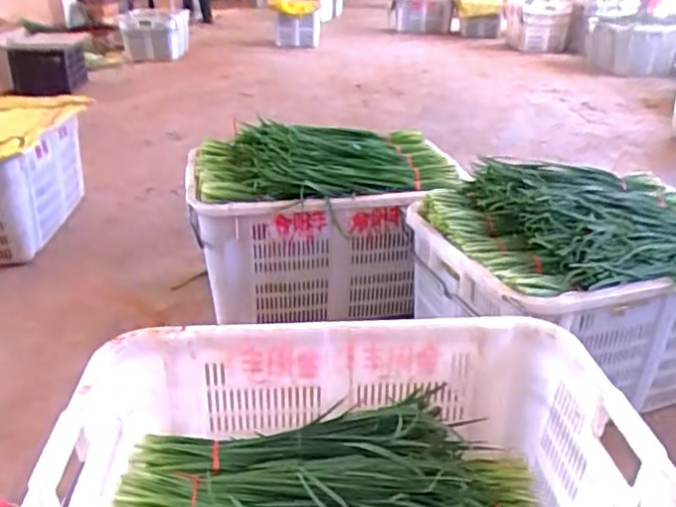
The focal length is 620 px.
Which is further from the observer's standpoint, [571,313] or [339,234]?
[339,234]

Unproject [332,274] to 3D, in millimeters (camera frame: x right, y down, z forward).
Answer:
(-14, 54, 1552)

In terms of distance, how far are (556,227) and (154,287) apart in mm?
1151

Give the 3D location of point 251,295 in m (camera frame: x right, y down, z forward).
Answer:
(-0.213, 0.103, 1.511)

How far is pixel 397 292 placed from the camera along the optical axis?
160.9 cm

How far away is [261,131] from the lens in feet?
5.300

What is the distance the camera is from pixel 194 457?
91.4 centimetres

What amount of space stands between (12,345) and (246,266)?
0.644 m

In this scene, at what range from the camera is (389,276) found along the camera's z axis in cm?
158.6

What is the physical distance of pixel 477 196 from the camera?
4.367 ft

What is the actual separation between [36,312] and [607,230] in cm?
146.7

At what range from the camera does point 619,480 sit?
2.589ft

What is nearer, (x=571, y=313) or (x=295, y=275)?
(x=571, y=313)

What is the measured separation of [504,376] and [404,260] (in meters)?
0.617

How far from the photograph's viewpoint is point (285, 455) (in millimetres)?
906

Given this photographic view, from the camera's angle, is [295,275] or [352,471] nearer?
[352,471]

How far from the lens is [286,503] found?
827mm

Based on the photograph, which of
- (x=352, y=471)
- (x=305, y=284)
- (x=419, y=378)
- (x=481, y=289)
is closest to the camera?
(x=352, y=471)

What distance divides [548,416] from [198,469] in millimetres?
540

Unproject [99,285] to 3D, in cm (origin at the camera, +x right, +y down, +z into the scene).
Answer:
(-70.4, 9.5, 182.5)

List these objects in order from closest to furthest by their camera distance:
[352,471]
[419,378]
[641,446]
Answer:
1. [641,446]
2. [352,471]
3. [419,378]

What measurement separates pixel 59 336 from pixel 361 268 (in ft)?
2.638

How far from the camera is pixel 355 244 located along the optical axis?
150.0 centimetres
